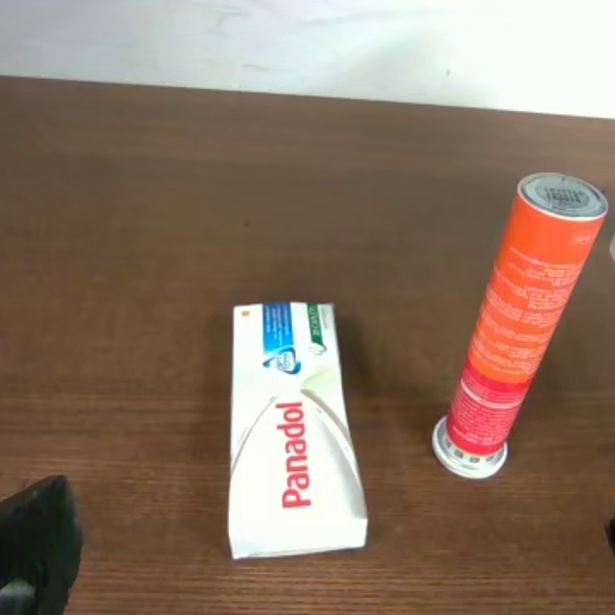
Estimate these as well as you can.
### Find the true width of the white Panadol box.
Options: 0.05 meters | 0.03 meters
0.05 meters

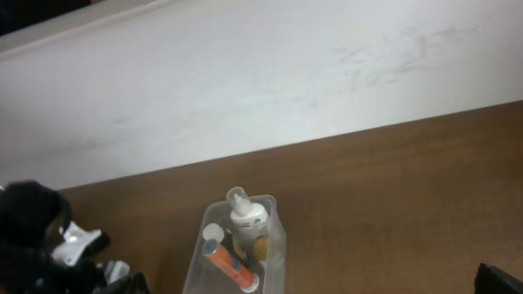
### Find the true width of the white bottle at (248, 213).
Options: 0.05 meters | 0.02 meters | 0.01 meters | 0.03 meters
0.05 meters

